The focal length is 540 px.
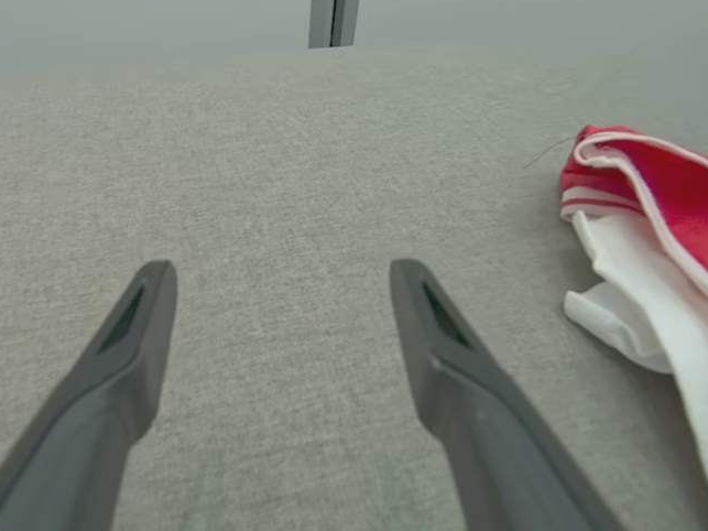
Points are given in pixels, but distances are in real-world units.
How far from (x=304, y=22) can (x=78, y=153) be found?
463mm

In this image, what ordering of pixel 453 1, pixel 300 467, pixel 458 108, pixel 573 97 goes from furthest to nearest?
pixel 453 1, pixel 573 97, pixel 458 108, pixel 300 467

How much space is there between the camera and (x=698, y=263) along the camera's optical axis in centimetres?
17.4

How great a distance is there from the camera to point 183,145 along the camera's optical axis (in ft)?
0.820

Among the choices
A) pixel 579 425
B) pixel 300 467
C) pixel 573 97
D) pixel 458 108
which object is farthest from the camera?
pixel 573 97

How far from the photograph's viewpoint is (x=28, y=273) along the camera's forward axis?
0.182 meters

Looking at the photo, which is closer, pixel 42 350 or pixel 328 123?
pixel 42 350

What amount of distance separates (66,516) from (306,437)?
97 mm

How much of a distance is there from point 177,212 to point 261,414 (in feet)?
0.312

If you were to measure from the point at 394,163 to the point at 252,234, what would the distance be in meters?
0.084

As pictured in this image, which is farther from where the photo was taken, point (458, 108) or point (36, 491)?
point (458, 108)

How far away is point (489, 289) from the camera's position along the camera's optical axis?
0.675ft

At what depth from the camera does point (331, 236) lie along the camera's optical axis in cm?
21.4

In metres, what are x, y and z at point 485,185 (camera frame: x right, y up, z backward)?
(0.059, 0.036, -0.253)

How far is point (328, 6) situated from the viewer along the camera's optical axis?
0.625m

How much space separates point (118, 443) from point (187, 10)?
59.3cm

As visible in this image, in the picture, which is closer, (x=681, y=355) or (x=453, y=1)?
(x=681, y=355)

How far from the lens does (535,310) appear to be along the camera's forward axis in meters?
0.202

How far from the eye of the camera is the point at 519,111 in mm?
321

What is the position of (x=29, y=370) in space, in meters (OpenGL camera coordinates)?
(-0.097, -0.032, -0.157)

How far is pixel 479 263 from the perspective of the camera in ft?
0.705

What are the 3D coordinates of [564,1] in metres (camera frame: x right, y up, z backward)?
(0.288, 0.359, -0.737)

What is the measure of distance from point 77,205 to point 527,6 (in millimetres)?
703
